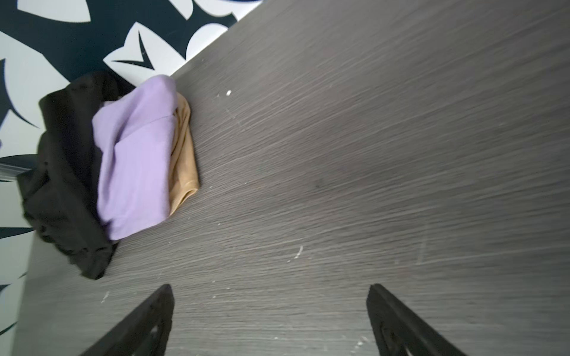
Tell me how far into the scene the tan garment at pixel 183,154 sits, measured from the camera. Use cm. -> 28.3 centimeters
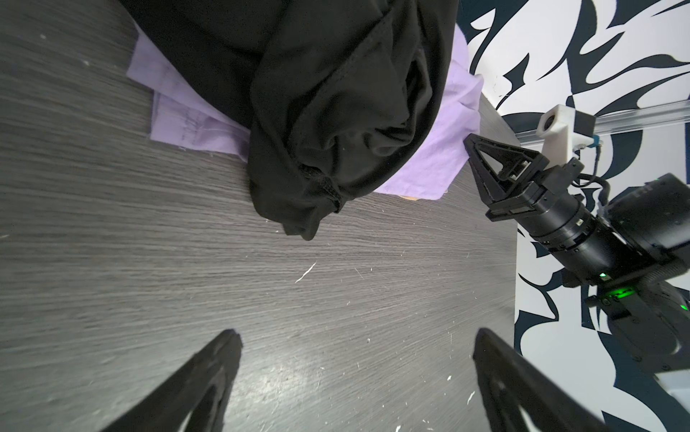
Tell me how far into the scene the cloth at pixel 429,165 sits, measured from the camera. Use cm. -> 29.0 centimeters
